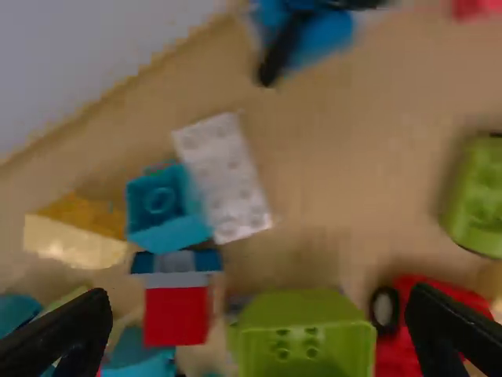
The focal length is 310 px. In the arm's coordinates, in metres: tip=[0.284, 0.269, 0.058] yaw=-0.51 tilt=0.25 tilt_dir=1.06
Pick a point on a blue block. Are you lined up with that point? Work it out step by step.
Blue block: at (166, 219)
Spot straight below the gripper: (258, 230)
Error right in the picture ≈ -0.044 m
Error up in the picture ≈ 0.011 m
Picture right, in the arm's axes = (cos(yaw), sin(yaw)) = (cos(-0.51), sin(-0.51)) = (0.873, -0.488)
Picture up, in the arm's axes = (-sin(yaw), cos(yaw)) = (0.488, 0.873)
Move = error right * picture right + error up * picture up = -0.044 * (0.873, -0.488) + 0.011 * (0.488, 0.873) = (-0.033, 0.031) m
Goal = tip + move = (0.284, 0.269) + (-0.033, 0.031) = (0.251, 0.300) m
Length of the move = sqrt((-0.033)^2 + 0.031^2) = 0.045 m
Lined up (within 0.02 m)? 0.045 >= 0.02, so no
